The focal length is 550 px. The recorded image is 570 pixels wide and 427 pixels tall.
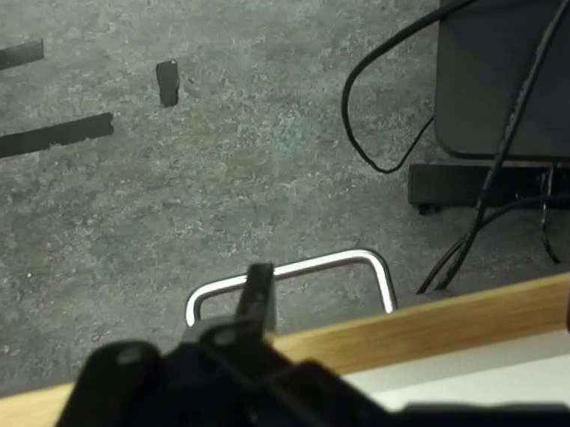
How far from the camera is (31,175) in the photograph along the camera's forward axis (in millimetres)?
1222

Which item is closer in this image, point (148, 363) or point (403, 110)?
point (148, 363)

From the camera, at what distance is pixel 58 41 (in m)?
1.251

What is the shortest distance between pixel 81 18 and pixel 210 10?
0.988ft

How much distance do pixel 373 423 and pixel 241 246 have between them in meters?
1.009

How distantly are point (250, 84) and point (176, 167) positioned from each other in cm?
22.9

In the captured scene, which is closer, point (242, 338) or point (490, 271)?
point (242, 338)

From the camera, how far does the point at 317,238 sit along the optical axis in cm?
105.7

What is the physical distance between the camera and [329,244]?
3.446 ft

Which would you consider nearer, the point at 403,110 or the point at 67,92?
the point at 403,110

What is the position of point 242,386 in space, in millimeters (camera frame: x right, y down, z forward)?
(-8, 32, 101)

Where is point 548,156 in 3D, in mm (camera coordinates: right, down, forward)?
(138, -30, 279)

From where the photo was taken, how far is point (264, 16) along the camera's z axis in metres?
1.143

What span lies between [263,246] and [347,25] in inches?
18.76

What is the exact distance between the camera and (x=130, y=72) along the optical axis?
1.198m

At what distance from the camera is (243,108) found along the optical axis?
1.126 metres

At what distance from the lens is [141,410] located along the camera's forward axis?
99 mm

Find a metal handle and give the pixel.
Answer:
[382,287]
